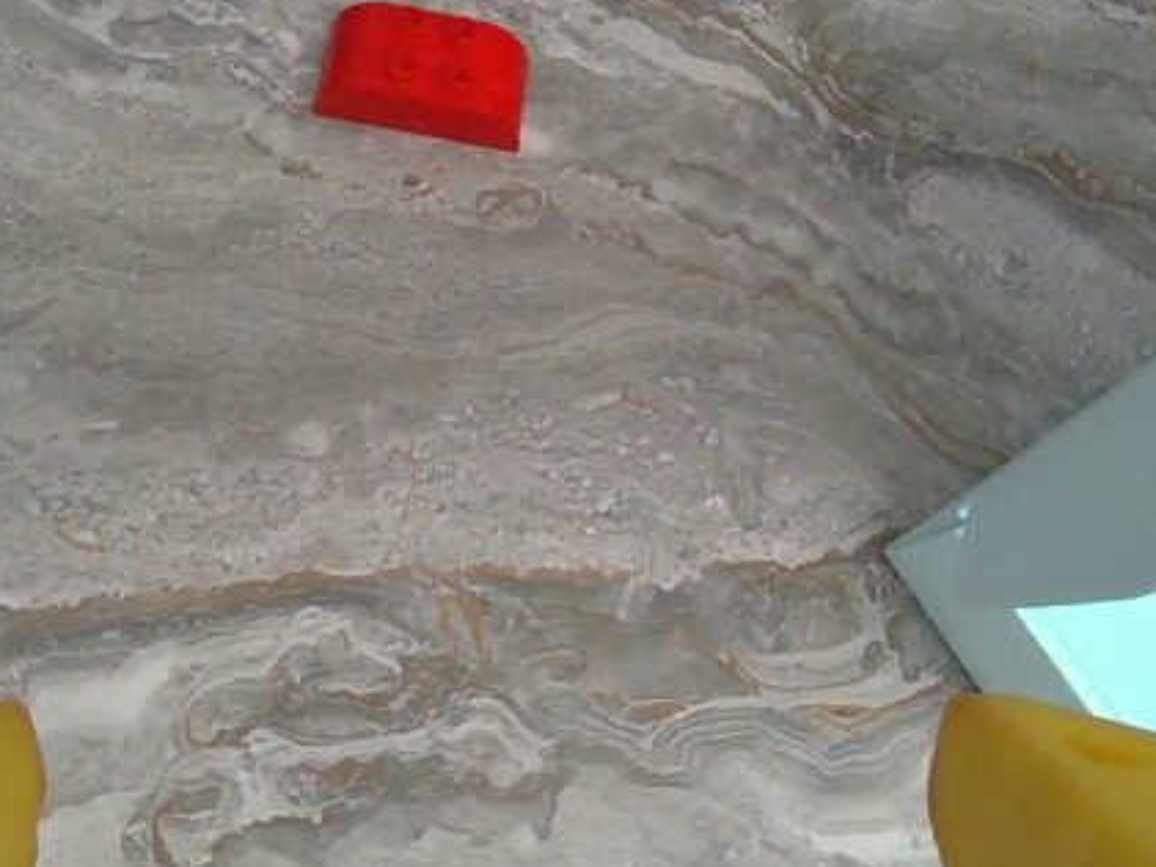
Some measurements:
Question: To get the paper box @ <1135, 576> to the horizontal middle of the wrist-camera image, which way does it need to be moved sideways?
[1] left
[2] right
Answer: [1] left

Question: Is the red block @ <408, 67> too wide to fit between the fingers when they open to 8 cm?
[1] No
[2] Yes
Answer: [1] No

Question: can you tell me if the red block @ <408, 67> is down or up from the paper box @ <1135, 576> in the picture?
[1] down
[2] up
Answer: [2] up

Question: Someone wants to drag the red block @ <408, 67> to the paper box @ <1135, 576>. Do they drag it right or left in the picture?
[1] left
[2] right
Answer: [2] right

